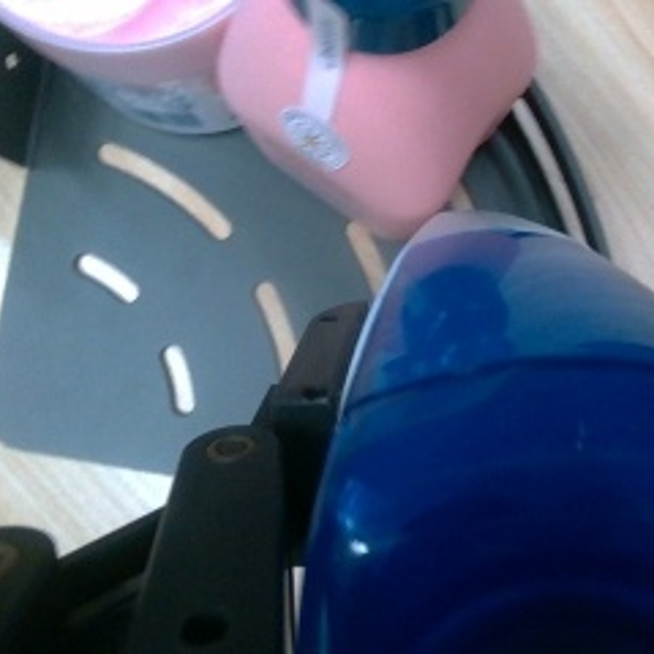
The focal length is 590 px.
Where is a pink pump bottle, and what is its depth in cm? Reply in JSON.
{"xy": [371, 85], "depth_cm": 11.5}
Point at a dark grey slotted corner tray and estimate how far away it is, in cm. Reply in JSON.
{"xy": [80, 401], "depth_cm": 21.3}
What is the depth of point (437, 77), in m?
0.117
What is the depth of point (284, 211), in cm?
21.8
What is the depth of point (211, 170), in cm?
21.6
